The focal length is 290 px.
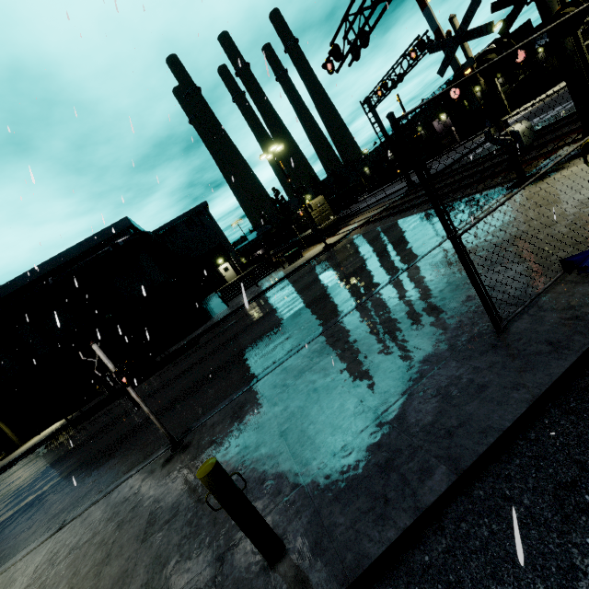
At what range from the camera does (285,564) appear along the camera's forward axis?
2799mm

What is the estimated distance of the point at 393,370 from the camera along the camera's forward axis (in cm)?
451

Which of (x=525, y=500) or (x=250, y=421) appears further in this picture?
(x=250, y=421)

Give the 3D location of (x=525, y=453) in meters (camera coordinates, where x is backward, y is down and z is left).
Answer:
(-2.62, 1.41, -2.05)

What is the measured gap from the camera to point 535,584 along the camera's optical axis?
191 centimetres

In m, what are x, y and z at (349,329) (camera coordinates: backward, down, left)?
(-6.82, 0.82, -1.27)

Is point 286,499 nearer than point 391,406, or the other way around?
point 286,499

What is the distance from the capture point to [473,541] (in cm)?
228

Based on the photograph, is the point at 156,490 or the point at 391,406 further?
the point at 156,490

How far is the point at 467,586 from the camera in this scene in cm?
208

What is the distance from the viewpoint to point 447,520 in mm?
2500

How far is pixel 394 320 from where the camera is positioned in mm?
5945

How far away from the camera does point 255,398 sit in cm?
645

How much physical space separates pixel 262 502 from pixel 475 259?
6012 millimetres

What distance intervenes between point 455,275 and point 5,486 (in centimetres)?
2195

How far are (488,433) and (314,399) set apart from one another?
9.01 ft

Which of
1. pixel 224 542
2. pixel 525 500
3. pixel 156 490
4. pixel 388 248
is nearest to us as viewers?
pixel 525 500

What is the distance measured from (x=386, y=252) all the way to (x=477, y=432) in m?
10.3

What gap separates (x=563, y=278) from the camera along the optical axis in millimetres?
4152

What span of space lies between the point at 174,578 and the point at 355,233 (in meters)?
22.5

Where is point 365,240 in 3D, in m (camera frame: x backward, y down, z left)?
(-18.00, -3.29, -4.36)

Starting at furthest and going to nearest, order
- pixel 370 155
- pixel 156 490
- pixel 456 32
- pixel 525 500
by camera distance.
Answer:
pixel 370 155 → pixel 456 32 → pixel 156 490 → pixel 525 500

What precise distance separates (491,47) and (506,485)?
33.2 ft
